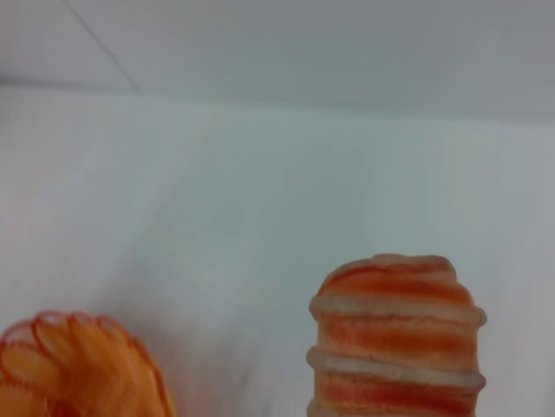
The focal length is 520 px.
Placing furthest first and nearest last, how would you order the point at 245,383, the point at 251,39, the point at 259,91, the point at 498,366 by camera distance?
the point at 259,91, the point at 251,39, the point at 245,383, the point at 498,366

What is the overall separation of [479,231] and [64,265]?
0.342 m

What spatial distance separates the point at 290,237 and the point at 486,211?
0.439 feet

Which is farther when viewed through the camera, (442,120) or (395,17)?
(442,120)

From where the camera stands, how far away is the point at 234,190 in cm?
42.9

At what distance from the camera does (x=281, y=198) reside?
40.5cm

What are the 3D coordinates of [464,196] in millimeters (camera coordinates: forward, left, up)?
(345, -119, 9)

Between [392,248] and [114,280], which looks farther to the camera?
[114,280]

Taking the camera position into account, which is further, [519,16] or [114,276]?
[114,276]

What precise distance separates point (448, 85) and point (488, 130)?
4.3 centimetres

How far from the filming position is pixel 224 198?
42.8 centimetres

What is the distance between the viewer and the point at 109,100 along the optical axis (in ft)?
1.850

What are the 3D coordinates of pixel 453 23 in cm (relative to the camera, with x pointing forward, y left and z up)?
(30.9, -10.0, 10.8)

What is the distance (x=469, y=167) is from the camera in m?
0.355

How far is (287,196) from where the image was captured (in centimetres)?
40.4

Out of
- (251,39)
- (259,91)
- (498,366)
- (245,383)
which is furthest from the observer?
(259,91)

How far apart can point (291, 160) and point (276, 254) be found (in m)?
0.084

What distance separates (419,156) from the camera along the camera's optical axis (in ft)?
1.230

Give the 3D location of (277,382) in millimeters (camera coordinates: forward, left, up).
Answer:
(331, 4, -108)

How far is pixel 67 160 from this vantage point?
539mm

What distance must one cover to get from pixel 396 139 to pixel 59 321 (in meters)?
0.277

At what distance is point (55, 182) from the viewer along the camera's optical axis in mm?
528

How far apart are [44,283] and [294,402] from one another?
0.854 feet
